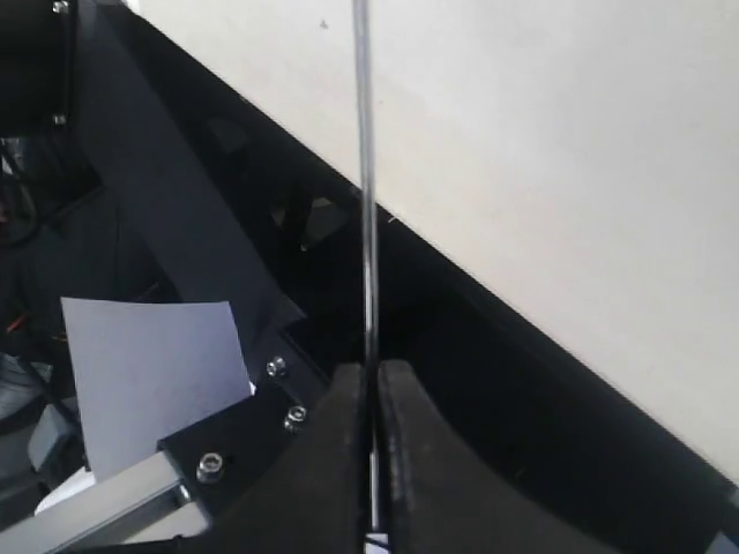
Checking: how far is point (355, 406) from point (417, 514)? Answer in millimeters. Answer in JSON. Answer: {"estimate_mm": 31}
Work out how far point (355, 406) is from the camera's viewpoint. Answer in millimeters. Answer in JSON. Answer: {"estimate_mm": 96}
Quick one: depth of point (28, 413)? Answer in millimeters. Answer in JSON. Answer: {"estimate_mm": 857}
Give me the range from the camera to point (417, 514). Answer in millimeters. Answer in JSON. Answer: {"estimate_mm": 65}
Length of the straight line joining point (158, 521) and point (181, 23)? Answer in millimeters. Answer in JSON. Answer: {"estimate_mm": 236}
What's the camera's distance to point (671, 277)? Answer in millimeters. Answer in JSON. Answer: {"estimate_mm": 159}
